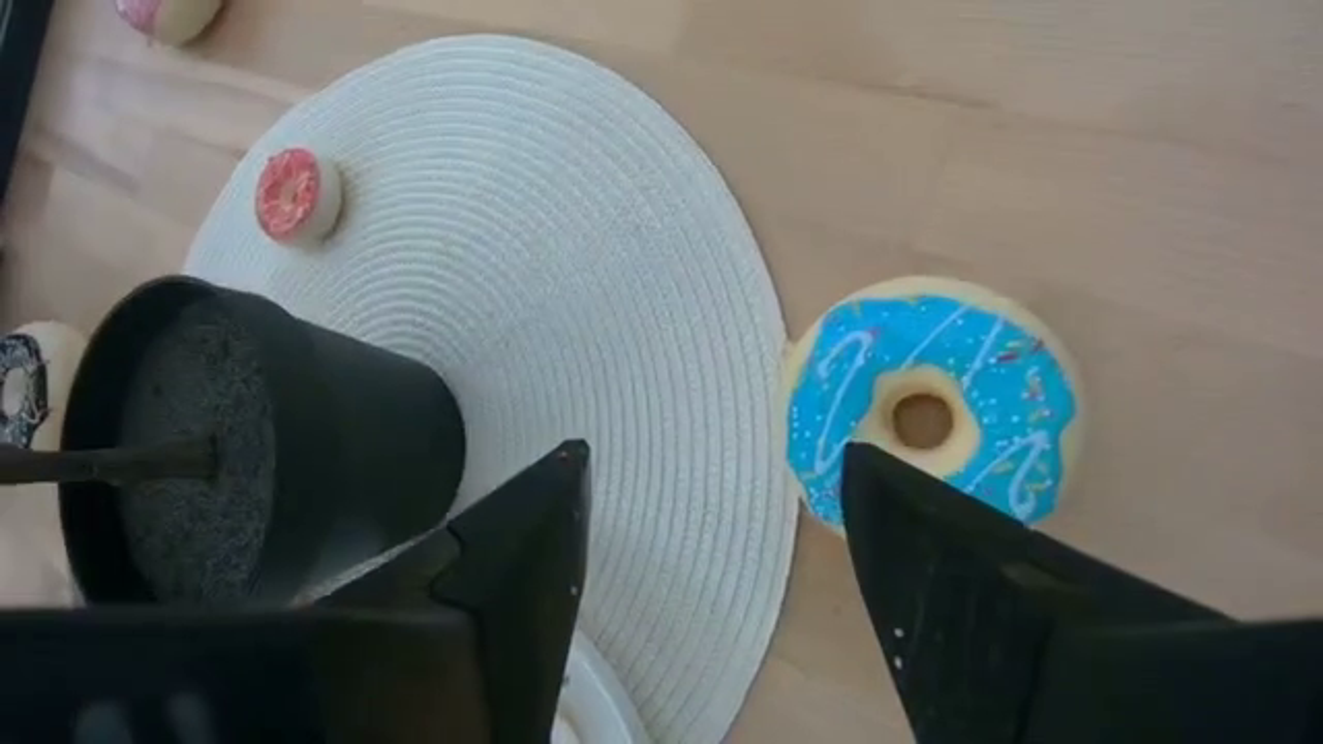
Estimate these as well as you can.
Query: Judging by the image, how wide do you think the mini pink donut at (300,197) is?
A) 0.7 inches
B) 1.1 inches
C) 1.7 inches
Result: C)
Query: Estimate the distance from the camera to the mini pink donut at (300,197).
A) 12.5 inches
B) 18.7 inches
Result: A)
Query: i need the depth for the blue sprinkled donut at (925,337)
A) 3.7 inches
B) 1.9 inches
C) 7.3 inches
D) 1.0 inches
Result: C)
